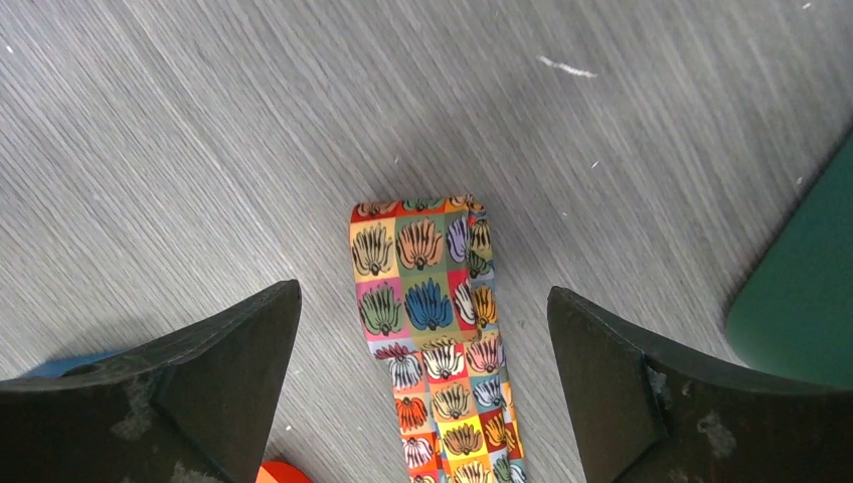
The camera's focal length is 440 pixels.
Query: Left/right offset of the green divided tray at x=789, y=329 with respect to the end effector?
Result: 13.7 centimetres right.
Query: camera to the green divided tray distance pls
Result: 16.0 centimetres.
